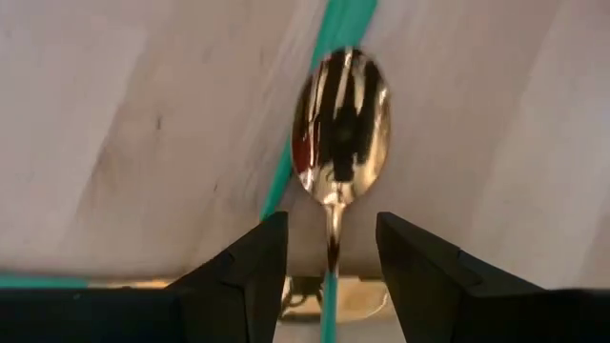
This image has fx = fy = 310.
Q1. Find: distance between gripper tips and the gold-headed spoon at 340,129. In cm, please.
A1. That's about 3.5 centimetres.

